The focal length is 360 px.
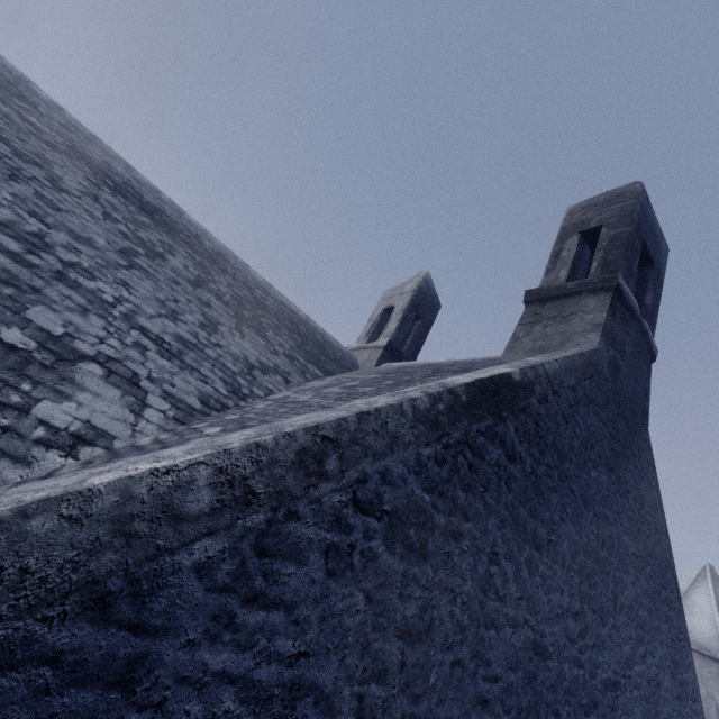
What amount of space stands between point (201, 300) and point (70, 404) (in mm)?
3058

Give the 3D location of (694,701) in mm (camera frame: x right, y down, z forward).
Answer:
(4945, 5044, 5301)

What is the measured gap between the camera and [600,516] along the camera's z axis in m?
4.19

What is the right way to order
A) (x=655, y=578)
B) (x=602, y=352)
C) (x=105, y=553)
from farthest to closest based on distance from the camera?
1. (x=655, y=578)
2. (x=602, y=352)
3. (x=105, y=553)

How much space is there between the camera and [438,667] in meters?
2.36

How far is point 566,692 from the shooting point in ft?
11.7

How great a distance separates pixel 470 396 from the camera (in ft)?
9.00

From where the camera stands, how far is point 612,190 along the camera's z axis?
20.8ft

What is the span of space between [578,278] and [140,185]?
8.44m

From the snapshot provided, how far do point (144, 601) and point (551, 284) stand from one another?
6507 mm

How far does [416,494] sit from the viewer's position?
2.26 meters

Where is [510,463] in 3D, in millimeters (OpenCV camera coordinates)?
(1255, 863, 2986)

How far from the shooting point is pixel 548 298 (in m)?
5.70

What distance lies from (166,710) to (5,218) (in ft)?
16.1

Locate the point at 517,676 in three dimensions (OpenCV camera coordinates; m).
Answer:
(1.31, 2.64, 2.99)

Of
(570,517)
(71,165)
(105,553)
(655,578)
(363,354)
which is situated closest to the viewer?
(105,553)

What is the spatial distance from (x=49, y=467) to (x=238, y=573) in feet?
6.94

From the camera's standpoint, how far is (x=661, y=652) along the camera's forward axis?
190 inches

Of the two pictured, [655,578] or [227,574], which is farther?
[655,578]

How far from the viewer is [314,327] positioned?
9.25m

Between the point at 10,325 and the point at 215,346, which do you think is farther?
the point at 215,346

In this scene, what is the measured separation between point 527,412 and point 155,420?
142 inches

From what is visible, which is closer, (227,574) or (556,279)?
(227,574)
